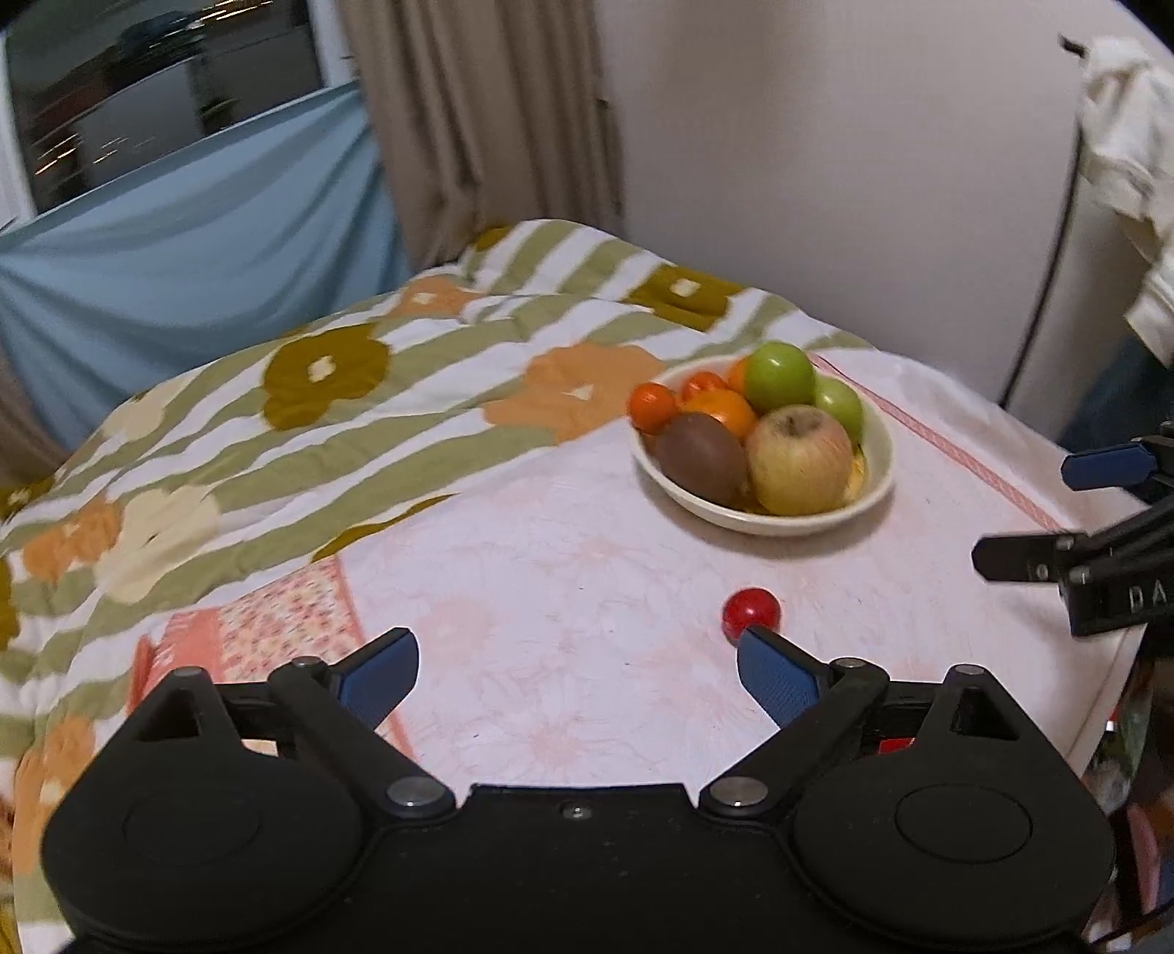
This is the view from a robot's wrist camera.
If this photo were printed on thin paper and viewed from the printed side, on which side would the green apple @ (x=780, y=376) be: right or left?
right
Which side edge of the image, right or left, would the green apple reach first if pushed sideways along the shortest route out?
right
